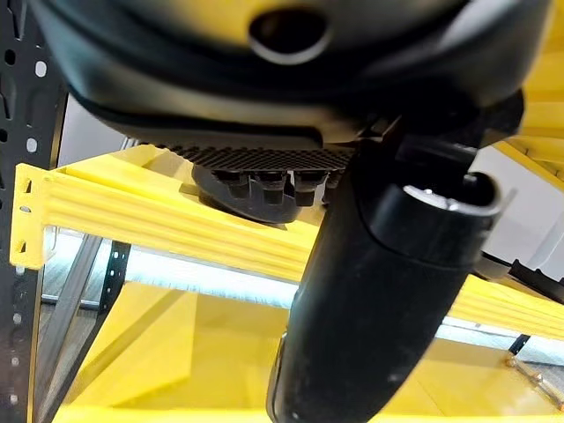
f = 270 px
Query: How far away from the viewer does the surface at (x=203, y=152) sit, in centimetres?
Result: About 7.4cm
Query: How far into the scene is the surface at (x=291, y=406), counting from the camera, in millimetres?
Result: About 81mm
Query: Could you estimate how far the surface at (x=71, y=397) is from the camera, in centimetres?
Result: About 38.7cm
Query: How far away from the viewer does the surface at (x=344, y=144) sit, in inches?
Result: About 2.6in
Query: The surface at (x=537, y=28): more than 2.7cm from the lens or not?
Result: Yes
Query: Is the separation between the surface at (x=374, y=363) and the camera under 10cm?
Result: Yes
